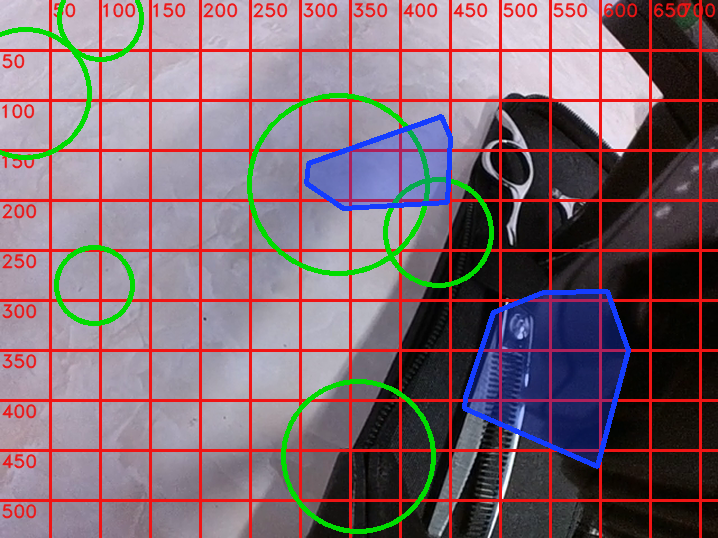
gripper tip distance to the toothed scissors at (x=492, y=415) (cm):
4.5
